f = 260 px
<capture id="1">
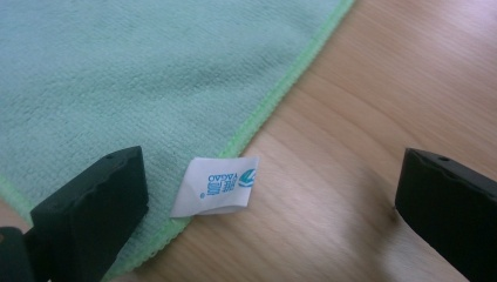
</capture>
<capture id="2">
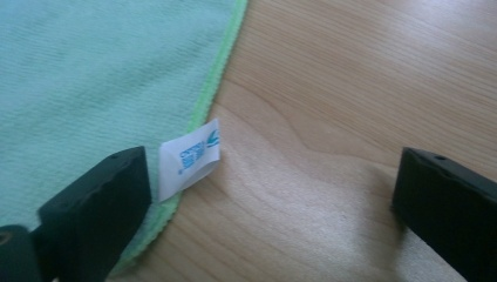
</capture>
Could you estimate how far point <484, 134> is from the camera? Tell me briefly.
Depth: 10.9 centimetres.
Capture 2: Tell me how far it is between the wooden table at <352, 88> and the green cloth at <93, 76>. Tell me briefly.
approx 12.2 centimetres
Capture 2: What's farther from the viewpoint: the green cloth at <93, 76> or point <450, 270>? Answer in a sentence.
The green cloth at <93, 76>, it's more distant.
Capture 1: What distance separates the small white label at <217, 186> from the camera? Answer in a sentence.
It's 9.8 centimetres away.
